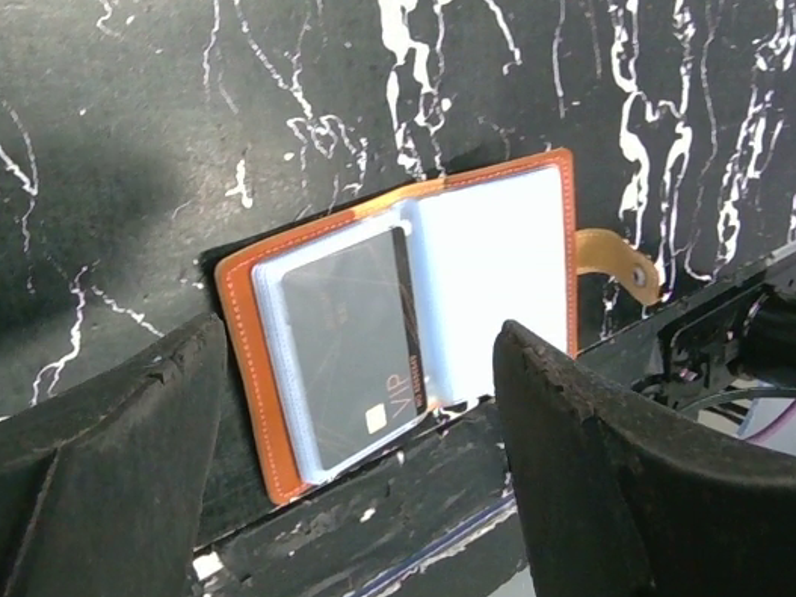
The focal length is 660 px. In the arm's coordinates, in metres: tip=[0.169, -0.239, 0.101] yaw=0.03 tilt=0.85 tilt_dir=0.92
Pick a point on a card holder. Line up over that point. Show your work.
Card holder: at (363, 351)
Where the gripper would land: (209, 250)
Error right in the picture ≈ 0.054 m
Error up in the picture ≈ -0.045 m
Picture right, in the arm's axes = (cos(yaw), sin(yaw)) = (cos(0.03), sin(0.03)) = (1.000, 0.030)
Picture up, in the arm's axes = (-sin(yaw), cos(yaw)) = (-0.030, 1.000)
Move = error right × picture right + error up × picture up = 0.054 × (1.000, 0.030) + (-0.045) × (-0.030, 1.000) = (0.055, -0.043) m
Target = tip + move = (0.169, -0.239) + (0.055, -0.043) = (0.224, -0.282) m
Length of the move = √(0.055² + (-0.043)²) = 0.070 m
Lined up already (within 0.02 m)? 0.070 ≥ 0.02, so no
